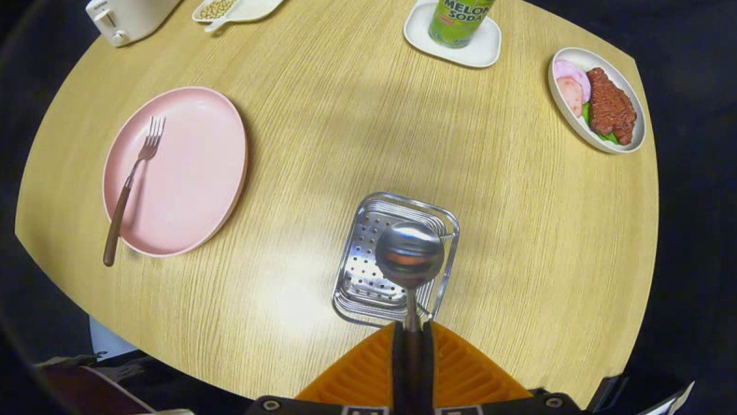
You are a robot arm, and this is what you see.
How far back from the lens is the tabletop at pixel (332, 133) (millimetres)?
315 mm
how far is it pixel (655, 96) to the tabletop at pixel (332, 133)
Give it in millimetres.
720 mm
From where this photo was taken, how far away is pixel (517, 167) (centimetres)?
32.0 cm
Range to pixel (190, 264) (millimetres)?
283 mm
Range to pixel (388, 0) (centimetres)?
35.5 cm
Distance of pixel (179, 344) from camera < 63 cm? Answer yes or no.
yes
